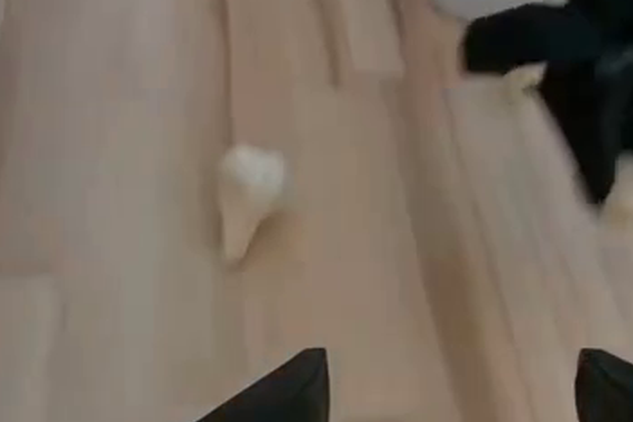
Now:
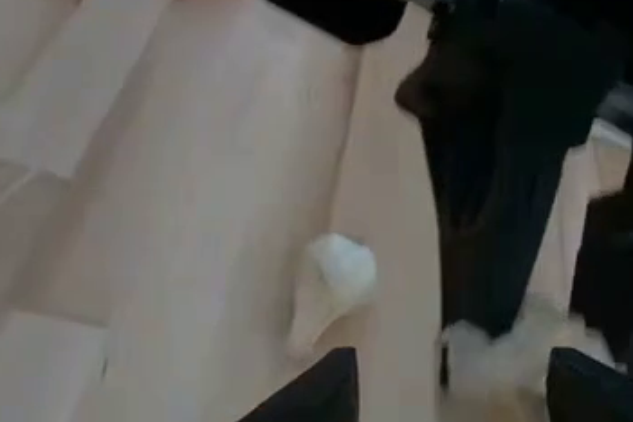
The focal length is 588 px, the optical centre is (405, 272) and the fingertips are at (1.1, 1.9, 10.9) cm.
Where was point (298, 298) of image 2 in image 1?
[223, 210]
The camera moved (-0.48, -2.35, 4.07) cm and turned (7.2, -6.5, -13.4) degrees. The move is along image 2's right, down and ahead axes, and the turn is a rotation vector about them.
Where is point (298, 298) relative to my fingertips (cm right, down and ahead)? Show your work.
Match in image 1: (223, 210)
Lens distortion: small
With the camera's turn undone = (223, 210) rotated by (-7.2, 6.5, 13.4) degrees = (305, 253)
Parallax in y = 253 − 298 = -45 px
Pixels from centre = 253 − 272 = -19 px
Depth = (focal length × move down − pixels from centre × move ahead) ÷ parallax = (588 × (-2.35) − (-19) × 4.07) ÷ (-45) = (-1381.8 − (-77.33)) ÷ (-45) = -1304.47 ÷ (-45) = 29.0 cm
Right of the camera = (x − centre x) × depth ÷ focal length = (298 − 405) × 29.0 ÷ 588 = -5.3 cm
Down from the camera = (y − centre y) × depth ÷ focal length = (298 − 272) × 29.0 ÷ 588 = 1.3 cm
Offset = (right, down, depth) − fingertips = (-5.3, 1.3, 29.0) − (1.1, 1.9, 10.9) = (-6.4, -0.6, 18.1) cm
Would closing now pinch that exact spot? no
